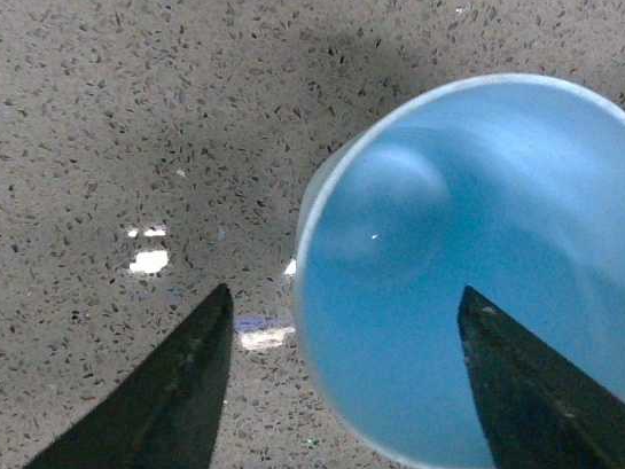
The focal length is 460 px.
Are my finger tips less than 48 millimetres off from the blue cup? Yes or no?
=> no
